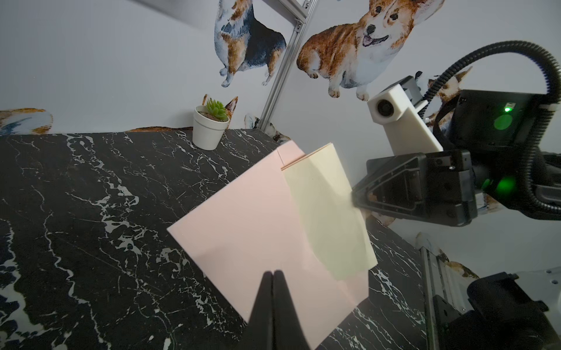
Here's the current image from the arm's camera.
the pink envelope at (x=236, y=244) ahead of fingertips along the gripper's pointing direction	48 millimetres.
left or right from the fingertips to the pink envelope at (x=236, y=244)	Left.
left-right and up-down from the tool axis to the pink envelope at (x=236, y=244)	29 millimetres left and 28 millimetres down.
